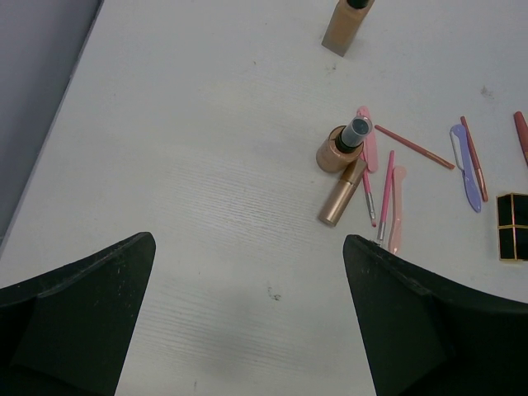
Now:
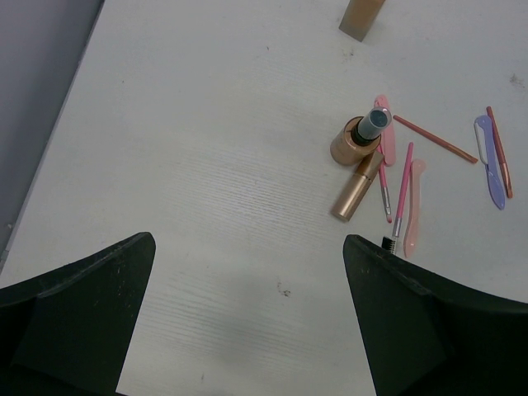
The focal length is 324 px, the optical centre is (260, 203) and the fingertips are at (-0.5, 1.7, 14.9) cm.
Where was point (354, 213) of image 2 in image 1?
[340, 218]
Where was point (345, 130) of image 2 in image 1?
[329, 139]
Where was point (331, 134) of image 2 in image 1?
[316, 143]
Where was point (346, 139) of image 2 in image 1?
[330, 147]
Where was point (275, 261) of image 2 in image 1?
[265, 266]
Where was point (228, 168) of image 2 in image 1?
[218, 177]
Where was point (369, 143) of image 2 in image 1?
[352, 151]
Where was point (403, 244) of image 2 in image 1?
[387, 247]
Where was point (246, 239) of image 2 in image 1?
[236, 245]
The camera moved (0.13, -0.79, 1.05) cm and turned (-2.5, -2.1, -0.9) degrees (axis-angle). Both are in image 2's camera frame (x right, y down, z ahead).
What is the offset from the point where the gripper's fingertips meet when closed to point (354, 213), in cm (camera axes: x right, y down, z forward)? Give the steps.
Match in image 1: (340, 218)
Lens distortion: small
Without the rotation = (340, 218) rotated by (2.5, 2.1, 0.9) degrees = (352, 205)
Disparity in y = 205 − 213 = -8 px, too small to triangulate
Depth by eye ≈ 32.9 cm
Right of the camera = (x − centre x) × depth / focal length = (354 − 260) × 32.9 / 324 = 9.5 cm
Down from the camera = (y − centre y) × depth / focal length = (213 − 203) × 32.9 / 324 = 1.0 cm
From the fingertips = (right, down, depth) − fingertips = (9.5, 1.0, 32.9) − (-0.5, 1.7, 14.9) = (10.0, -0.7, 18.0) cm
Between the fingers? no
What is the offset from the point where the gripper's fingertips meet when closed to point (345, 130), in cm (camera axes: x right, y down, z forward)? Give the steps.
Match in image 1: (329, 139)
Lens distortion: small
Without the rotation = (329, 139) rotated by (2.5, 2.1, 0.9) degrees = (343, 125)
Disparity in y = 125 − 130 = -5 px, too small to triangulate
Depth by eye ≈ 29.6 cm
Right of the camera = (x − centre x) × depth / focal length = (345 − 260) × 29.6 / 324 = 7.8 cm
Down from the camera = (y − centre y) × depth / focal length = (130 − 203) × 29.6 / 324 = -6.7 cm
From the fingertips = (right, down, depth) − fingertips = (7.8, -6.7, 29.6) − (-0.5, 1.7, 14.9) = (8.3, -8.4, 14.7) cm
Between the fingers? no
